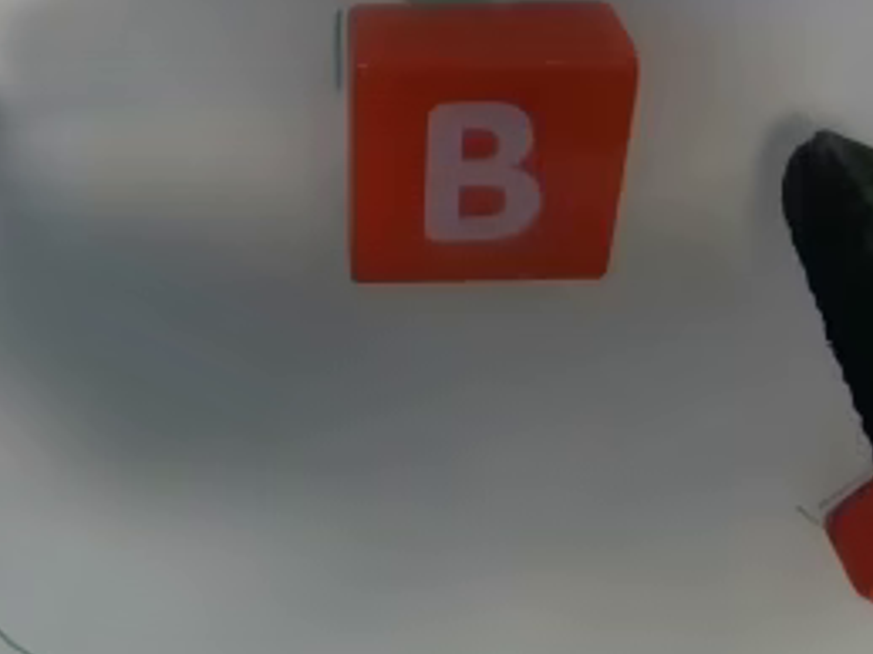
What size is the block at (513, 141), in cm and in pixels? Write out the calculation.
Physical size ≈ 2.9 cm
Edge pixels: (353, 144), (630, 139)
Apparent size = √((630 - 353)² + (144 - 139)²) = 277 px
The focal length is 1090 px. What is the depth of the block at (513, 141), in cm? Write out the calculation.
Distance = focal length × physical size / apparent size = 1090 × 2.9 / 277 = 11.4 cm
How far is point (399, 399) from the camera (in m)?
0.157
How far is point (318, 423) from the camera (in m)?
0.160
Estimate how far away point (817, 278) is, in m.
0.129
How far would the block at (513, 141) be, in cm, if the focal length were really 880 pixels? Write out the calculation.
Distance = focal length × physical size / apparent size = 880 × 2.9 / 277 = 9.2 cm
